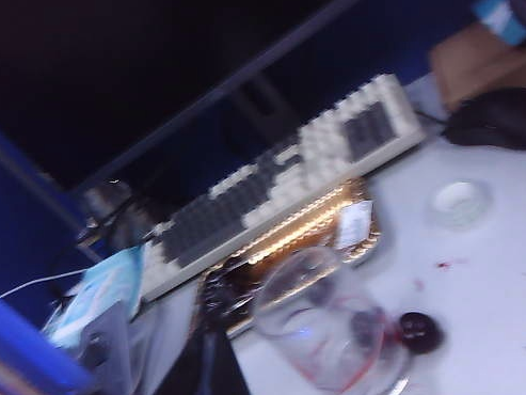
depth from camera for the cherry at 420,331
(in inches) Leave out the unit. 13.2
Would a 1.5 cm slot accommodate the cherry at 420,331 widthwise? No.
